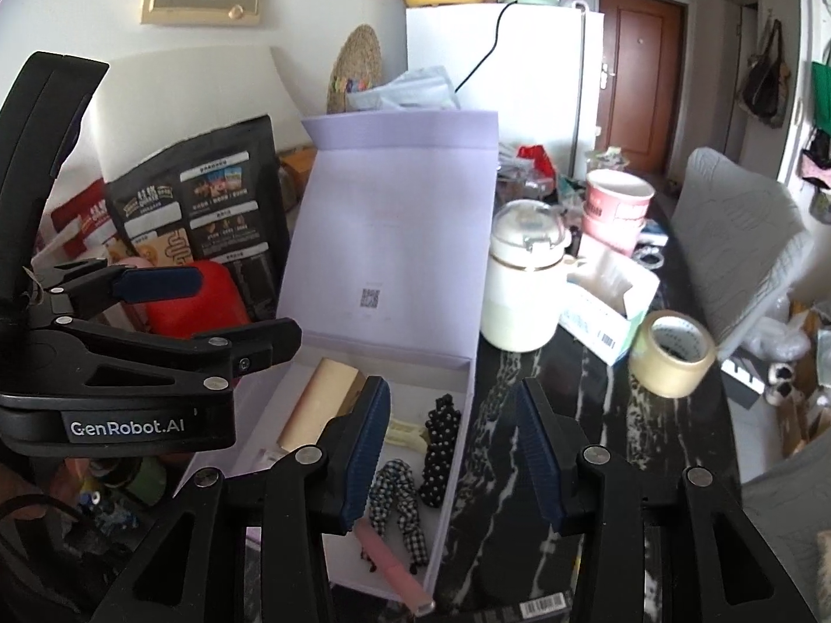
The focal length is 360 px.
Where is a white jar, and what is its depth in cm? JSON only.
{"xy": [525, 270], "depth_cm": 34.2}
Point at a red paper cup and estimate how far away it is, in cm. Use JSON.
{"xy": [616, 194], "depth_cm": 36.9}
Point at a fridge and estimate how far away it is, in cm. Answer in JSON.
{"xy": [539, 78], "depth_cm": 75.4}
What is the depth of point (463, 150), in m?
0.372
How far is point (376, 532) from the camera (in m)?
0.219
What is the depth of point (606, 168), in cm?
62.2
